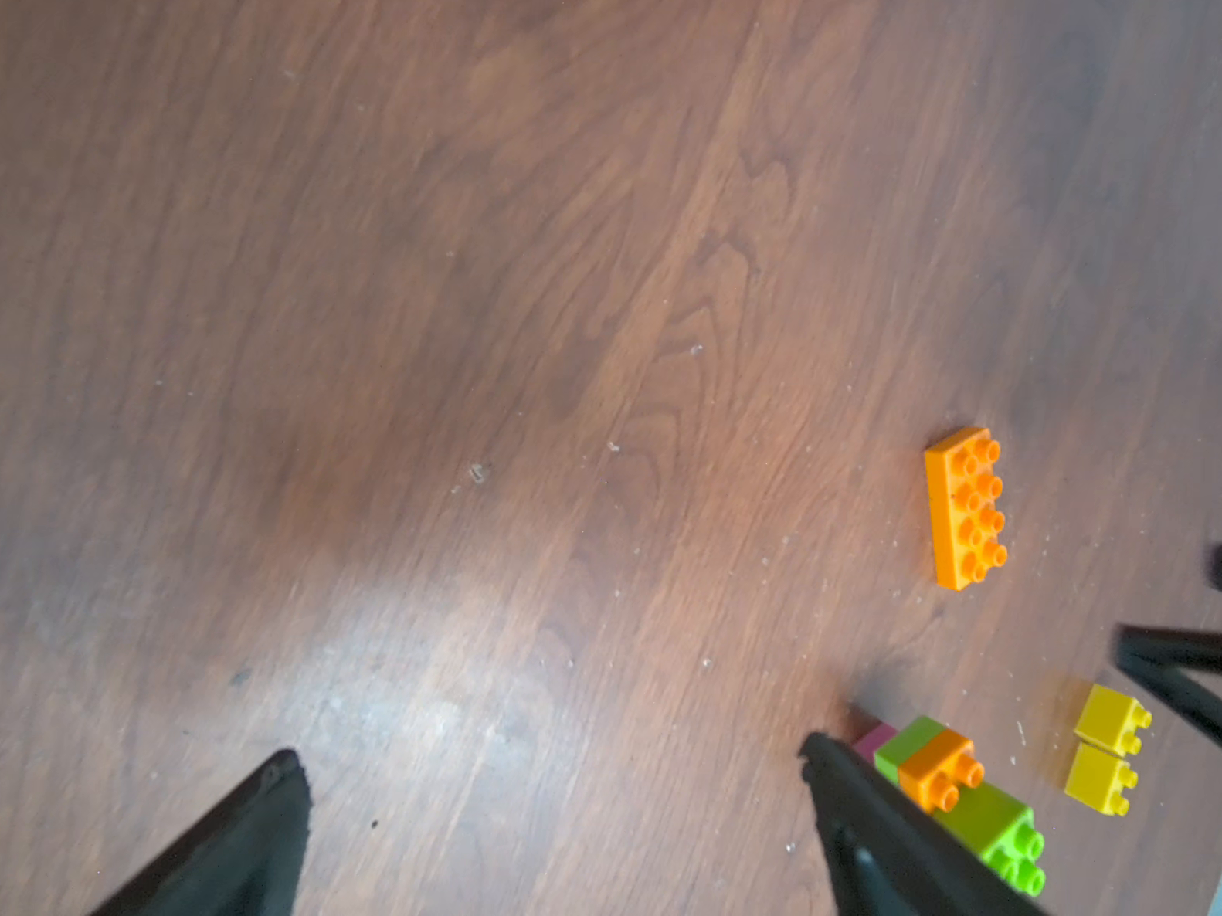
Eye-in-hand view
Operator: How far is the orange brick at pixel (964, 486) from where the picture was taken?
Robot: 231 mm
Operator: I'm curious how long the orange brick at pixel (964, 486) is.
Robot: 66 mm
